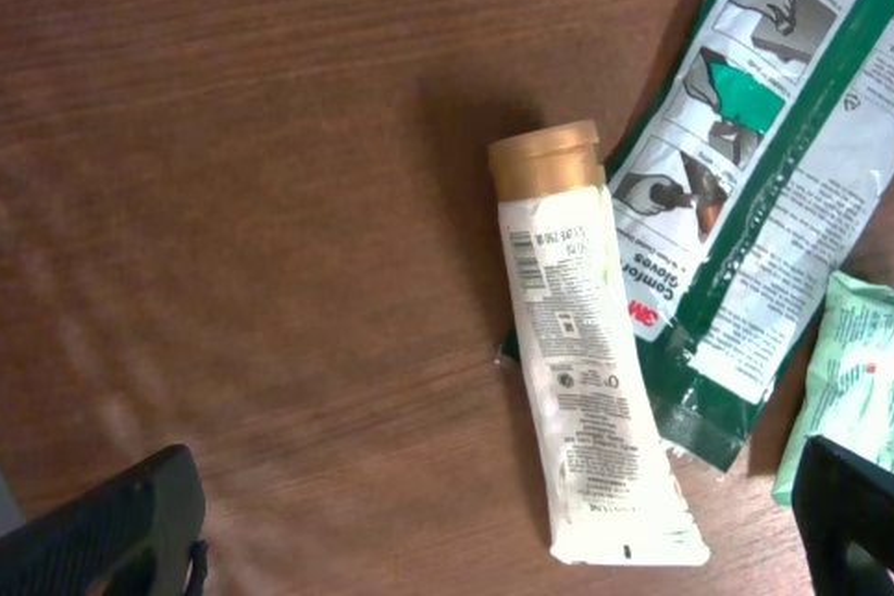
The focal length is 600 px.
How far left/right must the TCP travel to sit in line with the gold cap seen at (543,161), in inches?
Right by 0.7 in
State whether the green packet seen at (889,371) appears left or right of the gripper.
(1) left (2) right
(2)
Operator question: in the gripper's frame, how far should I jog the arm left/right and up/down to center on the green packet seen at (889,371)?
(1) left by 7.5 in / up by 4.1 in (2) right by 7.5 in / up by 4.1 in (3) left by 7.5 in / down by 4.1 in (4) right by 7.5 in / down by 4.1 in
(4)
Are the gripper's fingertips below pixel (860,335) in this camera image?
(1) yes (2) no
(1)
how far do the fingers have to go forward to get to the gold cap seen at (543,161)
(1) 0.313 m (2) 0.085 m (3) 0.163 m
(3)
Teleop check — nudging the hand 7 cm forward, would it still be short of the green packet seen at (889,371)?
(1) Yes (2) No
(1)
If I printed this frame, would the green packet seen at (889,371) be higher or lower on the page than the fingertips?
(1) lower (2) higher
(2)
